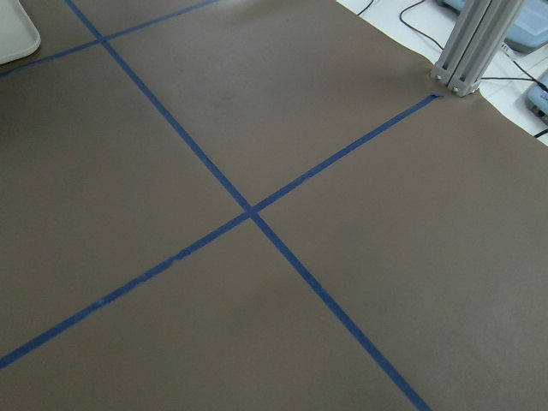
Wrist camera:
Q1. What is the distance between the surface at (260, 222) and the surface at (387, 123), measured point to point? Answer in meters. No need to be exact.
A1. Looks like 0.22 meters.

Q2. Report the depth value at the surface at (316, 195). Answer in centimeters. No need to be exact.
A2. About 46 centimeters.

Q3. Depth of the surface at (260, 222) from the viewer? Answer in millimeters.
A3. Around 441 millimeters.

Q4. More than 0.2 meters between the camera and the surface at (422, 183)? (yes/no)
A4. yes

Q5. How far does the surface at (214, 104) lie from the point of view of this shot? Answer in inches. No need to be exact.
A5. Somewhere near 21 inches.

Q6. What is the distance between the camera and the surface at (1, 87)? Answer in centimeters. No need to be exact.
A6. Somewhere near 53 centimeters.

